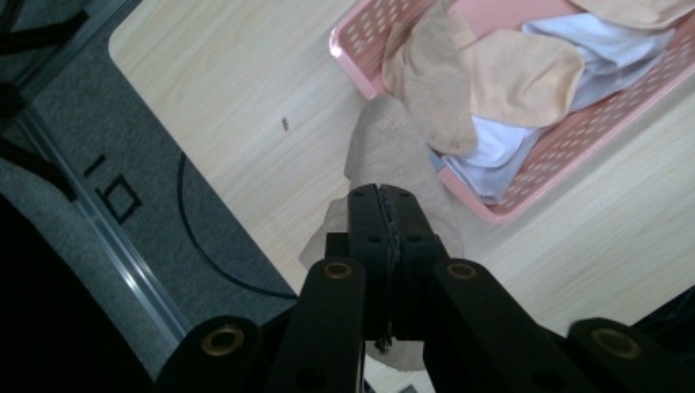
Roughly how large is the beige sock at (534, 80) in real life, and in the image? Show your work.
Real span ≈ 9.5 cm
Edges: (466, 70), (575, 87)
Span in pixels = √((575 − 466)² + (87 − 70)²) = 110 px
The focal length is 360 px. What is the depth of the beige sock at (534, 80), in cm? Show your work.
Depth = focal length × real span ÷ span in pixels = 360 × 9.5 ÷ 110 = 31.1 cm
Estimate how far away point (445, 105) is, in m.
0.330
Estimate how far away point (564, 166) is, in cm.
27.2
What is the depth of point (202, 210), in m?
1.068
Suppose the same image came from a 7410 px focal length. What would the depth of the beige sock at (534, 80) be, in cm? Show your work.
Depth = focal length × real span ÷ span in pixels = 7410 × 9.5 ÷ 110 = 640.0 cm
